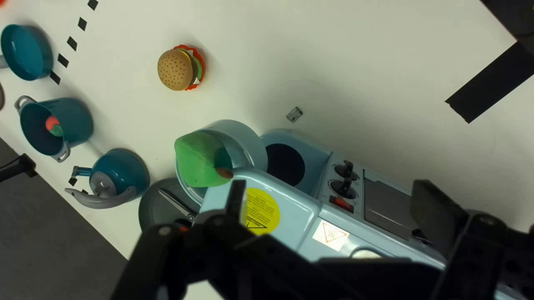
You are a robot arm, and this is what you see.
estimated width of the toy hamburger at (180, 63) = 8.0 cm
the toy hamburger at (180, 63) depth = 50.5 cm
